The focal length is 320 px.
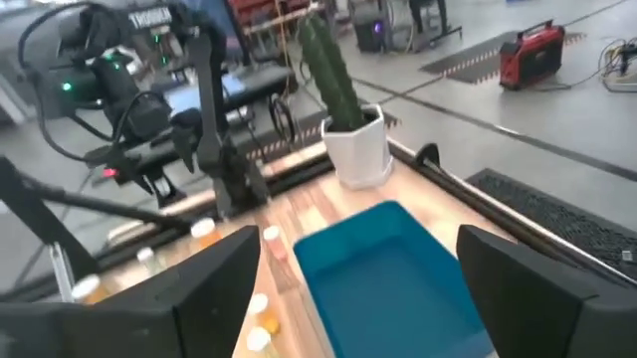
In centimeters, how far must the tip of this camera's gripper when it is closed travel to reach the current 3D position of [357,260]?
45.0

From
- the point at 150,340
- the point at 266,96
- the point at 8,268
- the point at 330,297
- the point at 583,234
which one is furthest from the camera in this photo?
the point at 8,268

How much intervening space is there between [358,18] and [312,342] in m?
6.01

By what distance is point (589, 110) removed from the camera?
104.60 inches

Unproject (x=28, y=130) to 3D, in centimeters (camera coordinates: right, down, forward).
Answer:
(-447.7, -80.8, 487.3)

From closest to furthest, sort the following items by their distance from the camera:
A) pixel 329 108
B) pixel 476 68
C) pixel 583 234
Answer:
pixel 329 108 → pixel 583 234 → pixel 476 68

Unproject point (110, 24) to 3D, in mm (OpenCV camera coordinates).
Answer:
(-295, -222, 446)

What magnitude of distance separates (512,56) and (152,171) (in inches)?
137.20

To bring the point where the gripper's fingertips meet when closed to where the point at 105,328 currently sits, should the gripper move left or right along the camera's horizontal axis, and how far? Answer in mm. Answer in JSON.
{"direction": "left", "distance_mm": 42}

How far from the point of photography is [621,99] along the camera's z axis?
2.66 m

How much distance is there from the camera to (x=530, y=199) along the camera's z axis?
0.87 m

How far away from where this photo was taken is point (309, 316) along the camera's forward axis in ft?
1.57

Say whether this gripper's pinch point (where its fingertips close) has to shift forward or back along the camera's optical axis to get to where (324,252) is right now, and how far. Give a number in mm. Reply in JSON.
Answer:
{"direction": "forward", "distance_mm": 430}

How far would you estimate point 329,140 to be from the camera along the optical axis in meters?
0.68

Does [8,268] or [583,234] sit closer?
[583,234]

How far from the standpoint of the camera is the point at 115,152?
484mm

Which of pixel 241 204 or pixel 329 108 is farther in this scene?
pixel 241 204

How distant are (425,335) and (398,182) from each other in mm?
363

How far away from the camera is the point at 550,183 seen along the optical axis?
2060mm

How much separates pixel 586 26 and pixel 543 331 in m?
5.50

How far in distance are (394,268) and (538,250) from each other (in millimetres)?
204

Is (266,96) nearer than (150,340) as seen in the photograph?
No

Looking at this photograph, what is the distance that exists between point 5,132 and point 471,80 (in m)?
6.42

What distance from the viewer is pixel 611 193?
1858mm

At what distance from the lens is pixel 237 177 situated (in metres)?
0.73

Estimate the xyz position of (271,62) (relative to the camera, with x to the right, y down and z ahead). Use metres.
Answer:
(-0.244, -0.576, 1.528)

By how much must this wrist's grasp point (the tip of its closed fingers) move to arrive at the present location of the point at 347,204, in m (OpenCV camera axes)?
(0.043, 0.026, 0.586)
